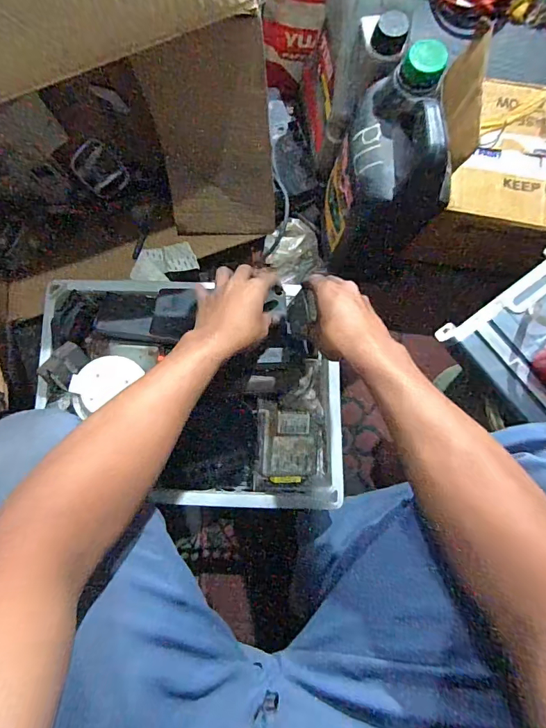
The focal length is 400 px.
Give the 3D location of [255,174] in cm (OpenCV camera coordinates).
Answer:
(-3.2, -30.1, 63.9)

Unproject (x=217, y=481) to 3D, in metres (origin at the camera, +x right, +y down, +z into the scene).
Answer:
(-0.088, 0.174, 0.597)

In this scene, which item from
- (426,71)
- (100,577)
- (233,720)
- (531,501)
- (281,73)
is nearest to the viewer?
(531,501)

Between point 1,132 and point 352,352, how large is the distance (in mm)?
606

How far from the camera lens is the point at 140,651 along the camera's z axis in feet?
1.129

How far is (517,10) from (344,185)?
0.447m

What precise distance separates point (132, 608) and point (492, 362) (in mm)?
476

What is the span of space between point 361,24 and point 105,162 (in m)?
0.434

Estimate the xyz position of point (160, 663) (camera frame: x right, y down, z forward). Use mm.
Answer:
(-104, 271, 358)

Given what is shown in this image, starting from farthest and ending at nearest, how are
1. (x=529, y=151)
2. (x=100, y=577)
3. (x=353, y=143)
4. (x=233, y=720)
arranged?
(x=529, y=151) → (x=353, y=143) → (x=233, y=720) → (x=100, y=577)

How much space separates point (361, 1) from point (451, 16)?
29.3 cm

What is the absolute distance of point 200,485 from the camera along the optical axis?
0.583 meters

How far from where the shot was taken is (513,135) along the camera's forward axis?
646 mm

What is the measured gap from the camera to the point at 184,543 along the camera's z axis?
2.182 ft

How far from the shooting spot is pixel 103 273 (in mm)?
743

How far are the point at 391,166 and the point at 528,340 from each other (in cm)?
26.7

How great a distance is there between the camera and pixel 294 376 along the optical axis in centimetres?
58.9

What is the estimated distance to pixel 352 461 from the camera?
0.720m

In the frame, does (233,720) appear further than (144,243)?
No

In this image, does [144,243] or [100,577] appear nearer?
[100,577]

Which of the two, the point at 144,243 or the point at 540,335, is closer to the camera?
the point at 540,335

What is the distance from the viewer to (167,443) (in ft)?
1.090

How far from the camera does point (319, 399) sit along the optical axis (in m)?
0.617
